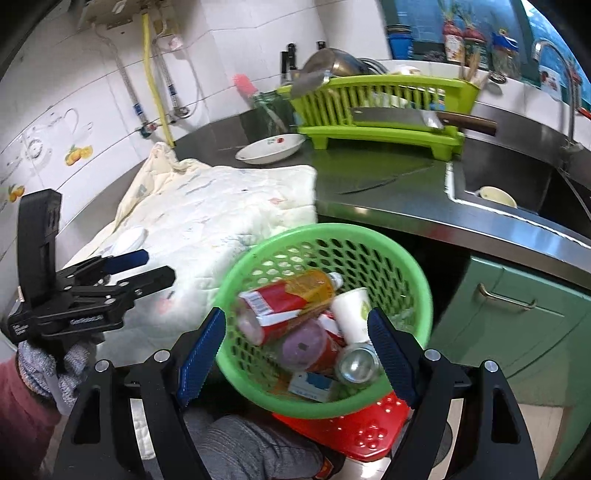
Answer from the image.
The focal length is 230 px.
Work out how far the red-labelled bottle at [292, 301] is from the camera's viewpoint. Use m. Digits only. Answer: 0.285
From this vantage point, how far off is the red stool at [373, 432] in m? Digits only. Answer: 0.297
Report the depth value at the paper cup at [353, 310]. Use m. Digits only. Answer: 0.329
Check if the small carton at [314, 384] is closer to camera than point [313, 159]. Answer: Yes.
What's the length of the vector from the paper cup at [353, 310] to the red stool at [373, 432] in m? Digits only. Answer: 0.249
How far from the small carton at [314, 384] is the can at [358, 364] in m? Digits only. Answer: 0.086
